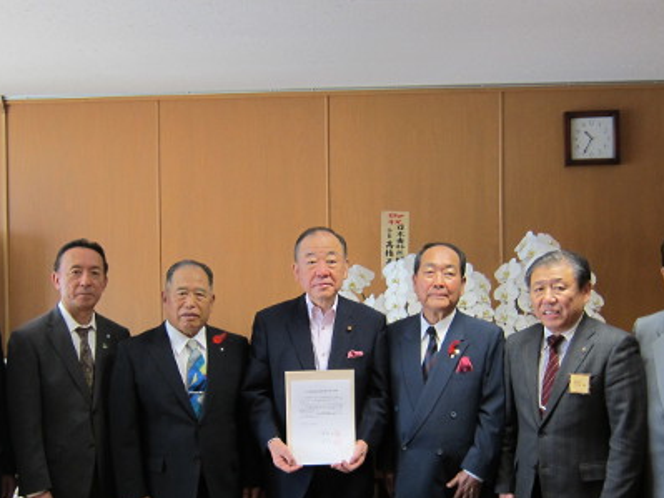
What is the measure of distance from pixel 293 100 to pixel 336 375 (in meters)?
2.40

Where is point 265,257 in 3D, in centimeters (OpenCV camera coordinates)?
(-42, 5, 499)

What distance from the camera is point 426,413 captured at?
3.13m

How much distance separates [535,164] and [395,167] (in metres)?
0.85

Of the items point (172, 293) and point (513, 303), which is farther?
point (513, 303)

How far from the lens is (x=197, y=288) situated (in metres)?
3.26

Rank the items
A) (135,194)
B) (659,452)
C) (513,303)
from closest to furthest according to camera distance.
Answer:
(659,452) < (513,303) < (135,194)

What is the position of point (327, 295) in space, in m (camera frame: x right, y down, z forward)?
(-0.02, 0.19, 3.28)

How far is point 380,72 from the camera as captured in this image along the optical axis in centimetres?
460

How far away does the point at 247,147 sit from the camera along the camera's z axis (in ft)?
16.5

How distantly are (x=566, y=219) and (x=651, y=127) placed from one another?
0.74 metres

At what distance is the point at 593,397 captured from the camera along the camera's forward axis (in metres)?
2.95

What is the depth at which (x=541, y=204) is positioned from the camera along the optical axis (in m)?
4.88

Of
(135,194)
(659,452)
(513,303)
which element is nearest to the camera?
(659,452)

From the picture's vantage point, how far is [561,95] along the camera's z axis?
4.89m

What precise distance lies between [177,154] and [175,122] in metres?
0.20

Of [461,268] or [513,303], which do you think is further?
[513,303]

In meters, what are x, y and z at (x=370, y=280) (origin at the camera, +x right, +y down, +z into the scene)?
(0.22, 0.18, 4.50)

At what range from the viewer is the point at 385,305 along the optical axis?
4.23 m

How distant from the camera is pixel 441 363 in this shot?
3.17 meters

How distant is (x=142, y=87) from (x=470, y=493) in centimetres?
313

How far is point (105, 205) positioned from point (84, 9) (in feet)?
5.95

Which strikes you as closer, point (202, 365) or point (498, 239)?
point (202, 365)
